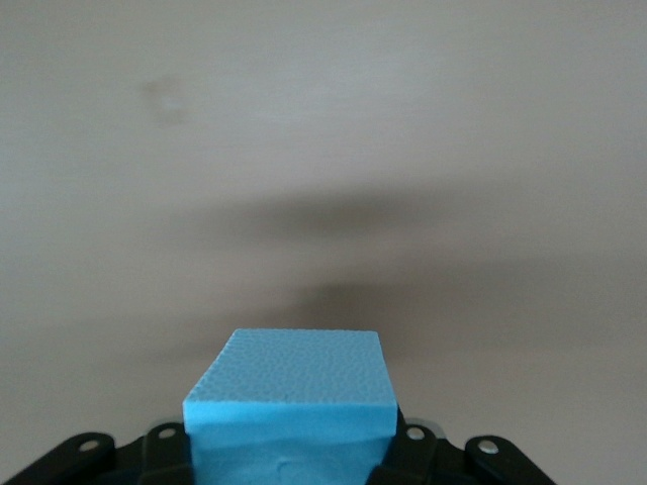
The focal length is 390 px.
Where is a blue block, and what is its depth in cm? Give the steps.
Position in the image: (293, 406)
Endpoints: (184, 407), (396, 407)
Size in the image = 396 − 184 = 212 px
Actual size ≈ 5.9 cm
Depth = focal length × actual size / size in the image = 390 × 5.9 / 212 = 10.9 cm
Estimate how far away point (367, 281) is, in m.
0.262
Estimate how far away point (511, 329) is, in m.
0.269
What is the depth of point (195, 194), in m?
0.250
